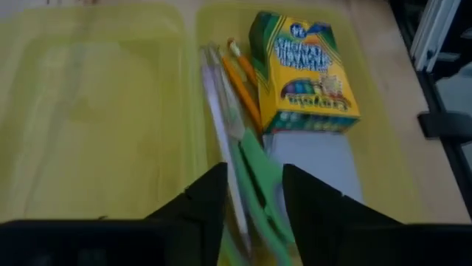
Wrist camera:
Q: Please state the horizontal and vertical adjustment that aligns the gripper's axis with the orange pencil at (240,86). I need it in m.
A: 0.008 m left, 0.027 m up
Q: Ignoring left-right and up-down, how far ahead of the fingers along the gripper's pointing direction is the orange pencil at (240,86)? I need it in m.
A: 0.097 m
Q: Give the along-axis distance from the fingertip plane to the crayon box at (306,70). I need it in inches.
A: 3.9 in
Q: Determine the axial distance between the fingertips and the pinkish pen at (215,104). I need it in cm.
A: 7.7 cm
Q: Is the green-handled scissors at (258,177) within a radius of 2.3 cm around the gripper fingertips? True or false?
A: false
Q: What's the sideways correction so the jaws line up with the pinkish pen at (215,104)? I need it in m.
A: 0.026 m left
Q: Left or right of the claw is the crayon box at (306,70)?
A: right
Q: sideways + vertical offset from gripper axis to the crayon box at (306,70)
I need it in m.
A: 0.044 m right, 0.039 m up
